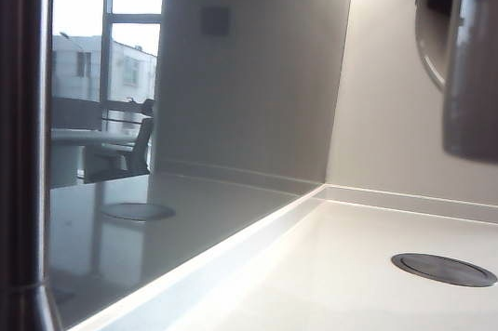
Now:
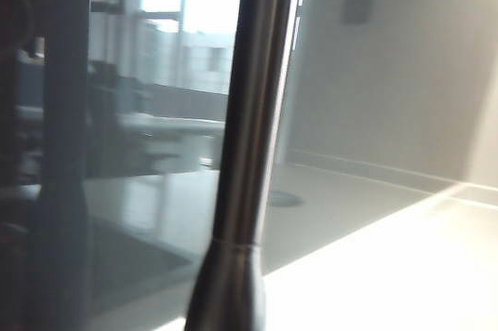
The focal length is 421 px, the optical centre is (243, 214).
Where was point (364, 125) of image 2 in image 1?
[218, 135]
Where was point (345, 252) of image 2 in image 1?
[209, 263]
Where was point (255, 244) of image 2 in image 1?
[40, 283]
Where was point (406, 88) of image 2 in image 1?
[259, 99]
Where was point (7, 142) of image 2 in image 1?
out of view
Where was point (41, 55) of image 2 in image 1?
out of view
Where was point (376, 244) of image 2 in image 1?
[244, 250]
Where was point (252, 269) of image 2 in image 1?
[39, 313]
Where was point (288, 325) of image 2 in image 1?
out of view
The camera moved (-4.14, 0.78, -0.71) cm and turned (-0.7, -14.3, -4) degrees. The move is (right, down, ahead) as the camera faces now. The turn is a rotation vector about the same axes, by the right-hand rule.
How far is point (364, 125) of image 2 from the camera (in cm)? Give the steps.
Match in image 1: (218, 135)
Lens distortion: small
Corrected for the turn = (218, 135) rotated by (0.7, 14.3, 4) degrees = (330, 130)
Parallax in x = 330 - 364 = -34 px
Pixels from centre = 330 - 243 = 87 px
Depth = (focal length · move right - pixels from centre · move ahead) / parallax = (421 · (-4.14) - 87 · (-0.71)) / (-34) = (-1742.94 - (-61.77)) / (-34) = -1681.17 / (-34) = 49.4 cm
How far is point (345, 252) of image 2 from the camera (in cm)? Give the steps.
Match in image 1: (209, 263)
Lens distortion: small
Corrected for the turn = (209, 263) rotated by (0.7, 14.3, 4) degrees = (312, 259)
Parallax in x = 312 - 345 = -33 px
Pixels from centre = 312 - 243 = 69 px
Depth = (focal length · move right - pixels from centre · move ahead) / parallax = (421 · (-4.14) - 69 · (-0.71)) / (-33) = (-1742.94 - (-48.99)) / (-33) = -1693.95 / (-33) = 51.3 cm
